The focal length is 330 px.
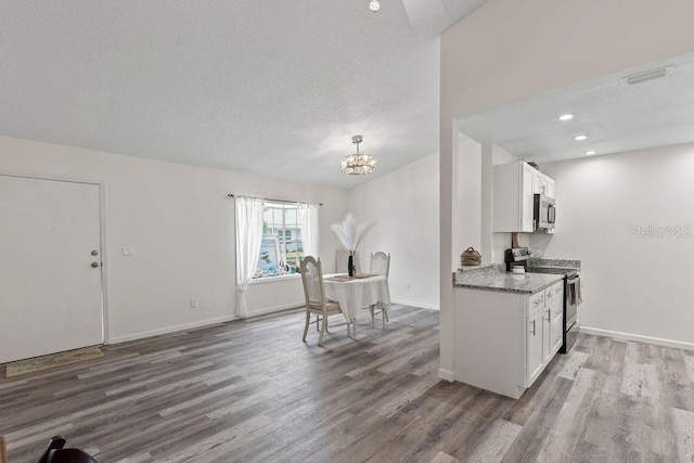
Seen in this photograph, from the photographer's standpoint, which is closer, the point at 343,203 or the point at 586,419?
the point at 586,419

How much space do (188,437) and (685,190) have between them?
5504 mm

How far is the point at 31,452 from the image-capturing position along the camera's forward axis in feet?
6.61

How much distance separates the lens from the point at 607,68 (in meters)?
2.14

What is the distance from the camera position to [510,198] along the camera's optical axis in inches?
144

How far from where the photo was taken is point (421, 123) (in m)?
4.48

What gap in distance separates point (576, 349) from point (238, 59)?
15.2 ft

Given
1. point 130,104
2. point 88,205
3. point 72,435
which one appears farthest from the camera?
point 88,205

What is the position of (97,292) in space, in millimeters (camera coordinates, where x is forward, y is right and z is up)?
(3977, -3039, -738)

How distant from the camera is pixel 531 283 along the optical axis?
2.86m

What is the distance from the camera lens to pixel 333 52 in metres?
2.92

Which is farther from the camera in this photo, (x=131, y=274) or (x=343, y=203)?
(x=343, y=203)

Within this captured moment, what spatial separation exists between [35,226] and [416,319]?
495cm

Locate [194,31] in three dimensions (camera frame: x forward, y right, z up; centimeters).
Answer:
(249, -116, 152)

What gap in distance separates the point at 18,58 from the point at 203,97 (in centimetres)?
131

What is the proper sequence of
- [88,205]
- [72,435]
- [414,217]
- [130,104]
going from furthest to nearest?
[414,217], [88,205], [130,104], [72,435]

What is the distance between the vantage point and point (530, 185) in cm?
383

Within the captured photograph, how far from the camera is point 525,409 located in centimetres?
243

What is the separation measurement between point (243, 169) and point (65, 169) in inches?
85.2

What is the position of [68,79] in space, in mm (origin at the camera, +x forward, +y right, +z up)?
(2754, -2342, 1278)

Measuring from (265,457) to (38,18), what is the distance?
3206mm

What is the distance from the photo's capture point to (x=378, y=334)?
170 inches
